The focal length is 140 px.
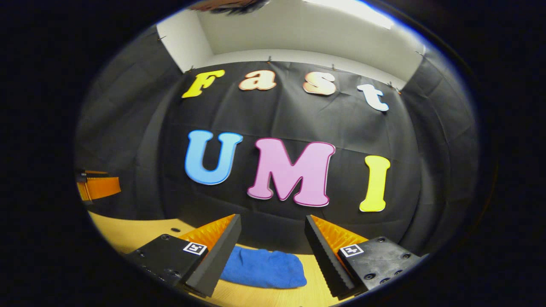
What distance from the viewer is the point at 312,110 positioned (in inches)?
26.17

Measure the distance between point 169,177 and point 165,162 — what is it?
0.111 m

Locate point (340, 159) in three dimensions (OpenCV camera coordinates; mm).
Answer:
(298, 14, 566)

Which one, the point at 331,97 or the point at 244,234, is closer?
the point at 244,234

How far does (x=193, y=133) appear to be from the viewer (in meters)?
0.677

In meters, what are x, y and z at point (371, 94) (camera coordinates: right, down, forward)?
(0.685, -0.504, 0.685)

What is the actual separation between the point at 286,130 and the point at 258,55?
1226 millimetres

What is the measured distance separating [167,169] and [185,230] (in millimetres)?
422

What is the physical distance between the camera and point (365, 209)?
0.487 metres

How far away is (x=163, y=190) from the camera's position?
25.06 inches

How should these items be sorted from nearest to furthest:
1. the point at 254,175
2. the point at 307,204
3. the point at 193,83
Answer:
the point at 307,204 → the point at 254,175 → the point at 193,83

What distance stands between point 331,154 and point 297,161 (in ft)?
0.519

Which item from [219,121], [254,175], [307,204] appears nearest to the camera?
[307,204]

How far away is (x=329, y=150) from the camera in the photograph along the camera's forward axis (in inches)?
22.83

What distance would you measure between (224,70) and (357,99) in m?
1.009

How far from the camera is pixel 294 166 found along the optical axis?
0.571 meters

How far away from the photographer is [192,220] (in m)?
0.584

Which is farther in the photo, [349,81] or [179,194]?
[349,81]

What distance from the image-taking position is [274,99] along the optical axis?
70.5 cm

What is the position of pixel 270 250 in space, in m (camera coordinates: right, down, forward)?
(-0.020, 0.495, 0.503)

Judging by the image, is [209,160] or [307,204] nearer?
[307,204]

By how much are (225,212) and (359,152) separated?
0.716m

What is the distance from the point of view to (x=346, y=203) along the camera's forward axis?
50.7cm
